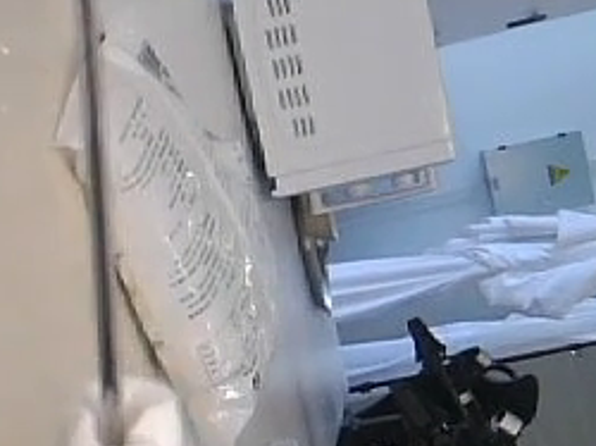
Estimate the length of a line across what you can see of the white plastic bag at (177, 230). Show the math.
Real size ≈ 25.3 cm
Edges: (100, 60), (255, 401)
Size in the image = sqrt((255 - 100)^2 + (401 - 60)^2) = 375 px
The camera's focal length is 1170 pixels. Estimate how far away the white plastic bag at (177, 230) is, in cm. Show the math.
Depth = focal length * real size / size in the image = 1170 * 25.3 / 375 = 78.9 cm
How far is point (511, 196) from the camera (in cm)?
530.1
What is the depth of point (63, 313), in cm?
63.1
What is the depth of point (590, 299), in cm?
362.7
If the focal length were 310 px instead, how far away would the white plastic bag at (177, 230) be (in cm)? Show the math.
Depth = focal length * real size / size in the image = 310 * 25.3 / 375 = 20.9 cm
